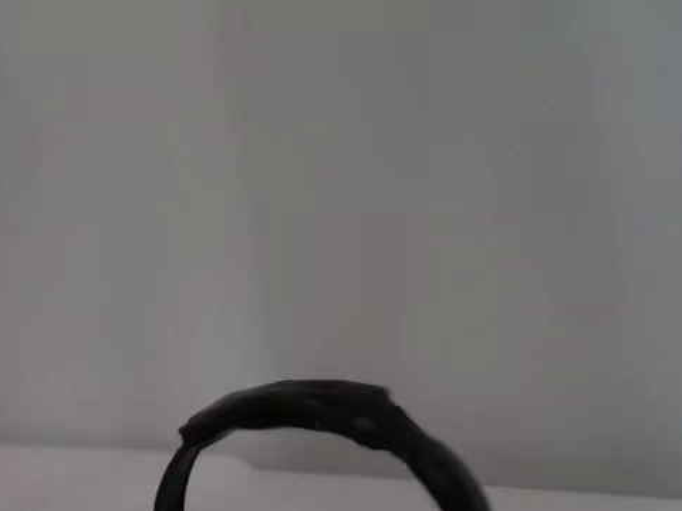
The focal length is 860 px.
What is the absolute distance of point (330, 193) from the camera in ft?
1.952

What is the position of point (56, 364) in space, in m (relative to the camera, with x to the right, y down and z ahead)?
(-0.256, 0.098, 0.778)

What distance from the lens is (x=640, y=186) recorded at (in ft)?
1.604

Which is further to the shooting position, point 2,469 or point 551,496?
point 2,469

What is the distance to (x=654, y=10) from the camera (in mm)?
464

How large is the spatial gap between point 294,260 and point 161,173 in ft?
0.438

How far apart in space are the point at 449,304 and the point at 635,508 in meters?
0.166

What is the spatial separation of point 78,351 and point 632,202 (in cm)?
49.2

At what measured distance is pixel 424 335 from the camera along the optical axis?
1.902 feet

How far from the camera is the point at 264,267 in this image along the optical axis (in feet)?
2.091

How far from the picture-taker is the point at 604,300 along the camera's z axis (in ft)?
1.682

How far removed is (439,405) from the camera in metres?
0.584

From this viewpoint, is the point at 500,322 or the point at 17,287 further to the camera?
the point at 17,287

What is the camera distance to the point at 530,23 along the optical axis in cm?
50.3

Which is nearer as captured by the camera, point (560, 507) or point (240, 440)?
point (560, 507)

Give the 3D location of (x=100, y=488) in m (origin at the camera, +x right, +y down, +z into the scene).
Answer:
(-0.169, 0.164, 0.603)

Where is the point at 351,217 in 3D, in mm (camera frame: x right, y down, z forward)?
(7, -26, 590)

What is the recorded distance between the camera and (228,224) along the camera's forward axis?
2.125 ft

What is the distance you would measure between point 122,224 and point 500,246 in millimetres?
322

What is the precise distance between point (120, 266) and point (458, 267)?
0.302 metres

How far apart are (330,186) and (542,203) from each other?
0.489 feet
